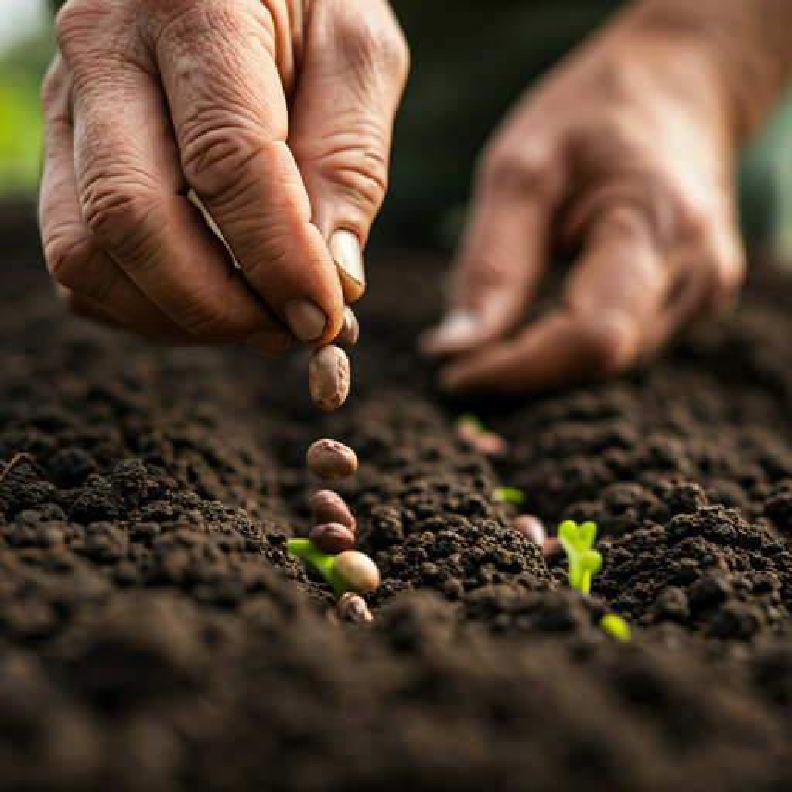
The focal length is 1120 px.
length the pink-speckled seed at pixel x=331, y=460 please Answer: 1.2 centimeters
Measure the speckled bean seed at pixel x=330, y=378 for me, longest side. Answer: 1.5 centimeters
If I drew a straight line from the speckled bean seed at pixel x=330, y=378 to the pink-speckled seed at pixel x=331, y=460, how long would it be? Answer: 2.2 centimeters
